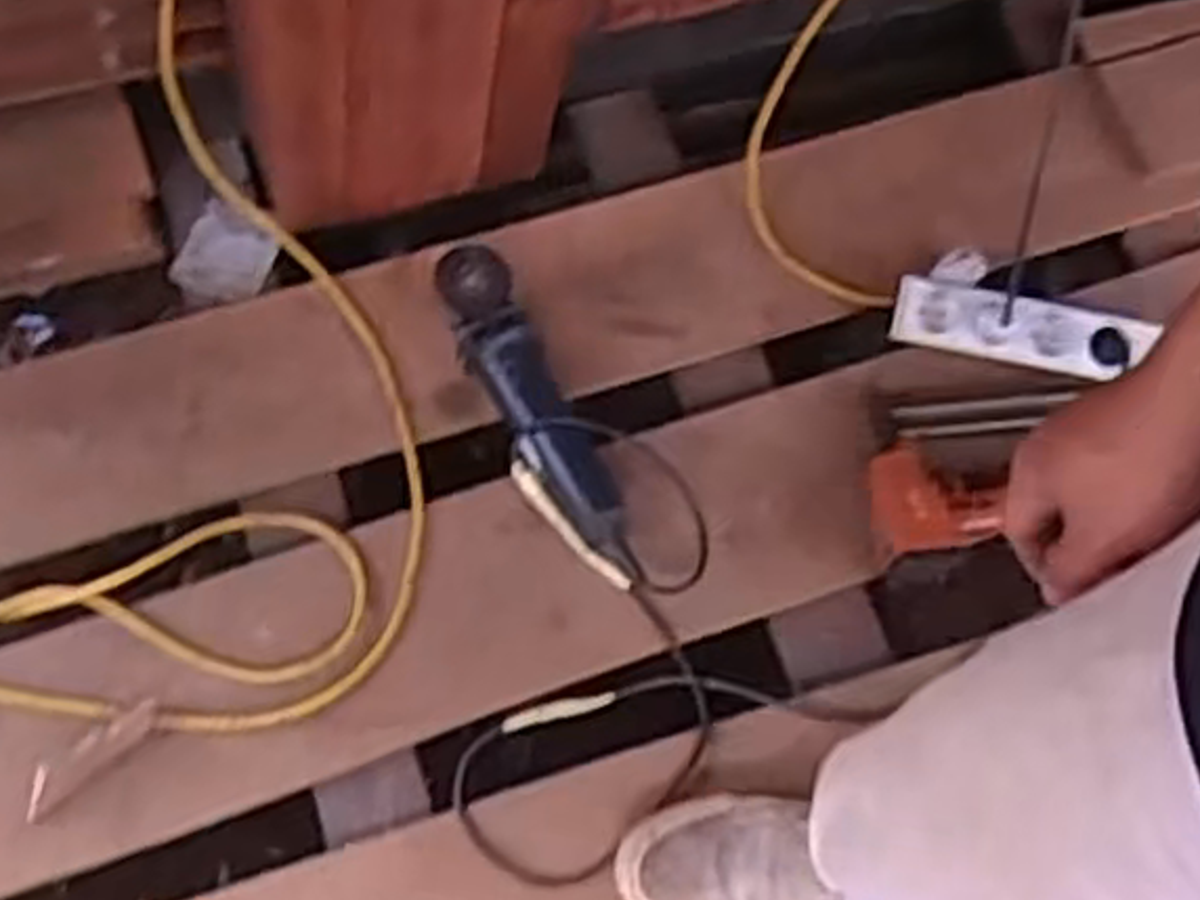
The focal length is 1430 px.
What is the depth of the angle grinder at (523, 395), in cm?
129.1
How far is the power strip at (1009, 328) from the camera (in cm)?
135.4
